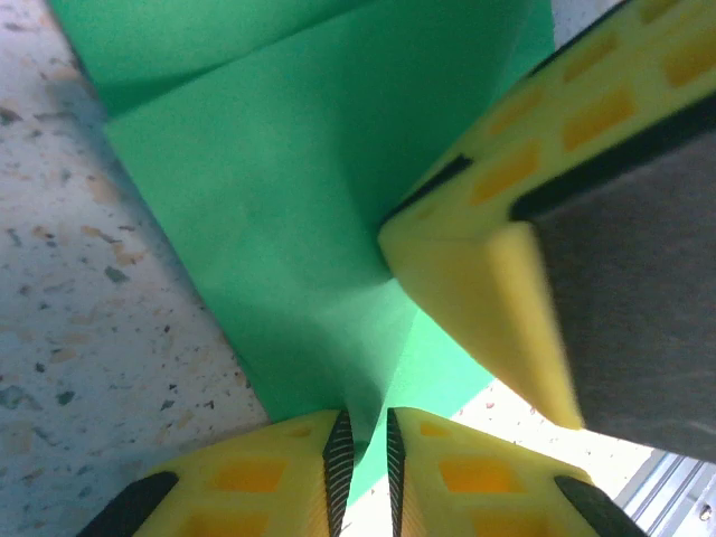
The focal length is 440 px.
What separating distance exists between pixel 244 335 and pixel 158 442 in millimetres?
22

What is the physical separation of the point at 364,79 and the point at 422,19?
17mm

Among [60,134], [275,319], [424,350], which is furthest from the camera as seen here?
[424,350]

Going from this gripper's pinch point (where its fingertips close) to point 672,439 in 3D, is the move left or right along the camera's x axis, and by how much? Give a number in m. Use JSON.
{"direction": "right", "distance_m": 0.038}

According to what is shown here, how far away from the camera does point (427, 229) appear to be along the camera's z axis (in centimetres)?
6.1

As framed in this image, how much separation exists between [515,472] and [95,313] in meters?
0.065

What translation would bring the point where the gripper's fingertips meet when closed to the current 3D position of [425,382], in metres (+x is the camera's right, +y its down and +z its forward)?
(0.015, -0.008, 0.009)

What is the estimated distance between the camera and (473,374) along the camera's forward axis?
0.112 meters

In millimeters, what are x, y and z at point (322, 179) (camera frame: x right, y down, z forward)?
(-6, -15, 75)

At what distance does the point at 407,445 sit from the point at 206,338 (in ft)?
0.123

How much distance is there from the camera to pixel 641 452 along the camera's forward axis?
19.6 centimetres

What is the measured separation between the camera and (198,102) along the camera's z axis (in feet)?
0.204

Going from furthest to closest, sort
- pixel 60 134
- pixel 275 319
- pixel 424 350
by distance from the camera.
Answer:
1. pixel 424 350
2. pixel 275 319
3. pixel 60 134

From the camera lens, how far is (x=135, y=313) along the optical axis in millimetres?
65

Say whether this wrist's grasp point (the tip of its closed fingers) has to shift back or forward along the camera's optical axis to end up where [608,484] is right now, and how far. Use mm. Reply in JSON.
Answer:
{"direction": "forward", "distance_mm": 89}

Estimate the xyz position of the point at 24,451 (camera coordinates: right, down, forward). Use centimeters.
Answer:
(-4.7, 2.6, 6.1)

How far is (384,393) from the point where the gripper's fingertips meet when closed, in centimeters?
0.8

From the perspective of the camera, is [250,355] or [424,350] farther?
[424,350]

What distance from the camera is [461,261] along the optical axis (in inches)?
2.10

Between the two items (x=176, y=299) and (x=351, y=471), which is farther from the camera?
(x=351, y=471)

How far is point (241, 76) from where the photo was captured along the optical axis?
0.065 meters

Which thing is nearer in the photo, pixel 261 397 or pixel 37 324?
pixel 37 324

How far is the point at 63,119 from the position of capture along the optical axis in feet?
0.179

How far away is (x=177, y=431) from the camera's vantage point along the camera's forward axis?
0.239 feet

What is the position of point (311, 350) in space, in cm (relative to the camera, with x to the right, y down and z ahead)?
(-0.9, 1.6, 8.2)

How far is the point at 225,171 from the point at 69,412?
0.042 metres

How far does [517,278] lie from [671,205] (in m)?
0.015
